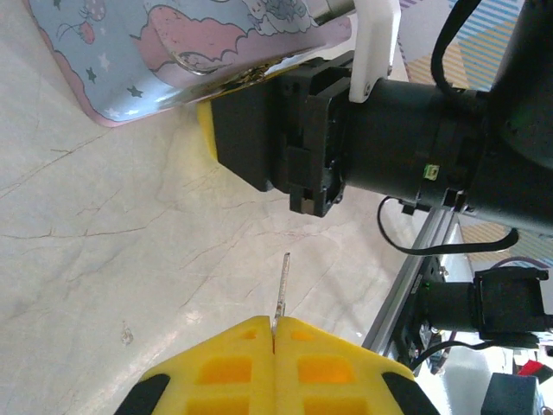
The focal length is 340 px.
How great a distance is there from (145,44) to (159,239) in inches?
4.01

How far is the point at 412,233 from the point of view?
491 millimetres

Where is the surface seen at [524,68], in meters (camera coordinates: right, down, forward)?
(0.071, -0.039, 0.094)

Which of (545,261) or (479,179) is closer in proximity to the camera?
(479,179)

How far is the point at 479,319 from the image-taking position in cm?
39.2

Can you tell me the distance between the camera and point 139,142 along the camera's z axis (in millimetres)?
187

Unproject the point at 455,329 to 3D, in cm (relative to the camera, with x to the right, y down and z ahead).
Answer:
(23.1, 15.2, 42.1)

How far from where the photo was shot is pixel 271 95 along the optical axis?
0.528 ft

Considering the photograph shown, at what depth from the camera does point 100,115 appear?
163 millimetres

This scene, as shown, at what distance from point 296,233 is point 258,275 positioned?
5.7cm

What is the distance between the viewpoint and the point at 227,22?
0.139 metres

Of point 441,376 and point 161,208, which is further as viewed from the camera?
point 441,376

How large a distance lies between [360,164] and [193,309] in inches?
4.89

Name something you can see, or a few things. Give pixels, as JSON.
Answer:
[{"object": "key", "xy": [282, 286]}]

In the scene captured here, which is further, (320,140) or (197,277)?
(197,277)

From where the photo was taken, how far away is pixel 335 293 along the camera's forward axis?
315mm

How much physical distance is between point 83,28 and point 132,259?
0.108 meters

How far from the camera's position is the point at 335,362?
71mm
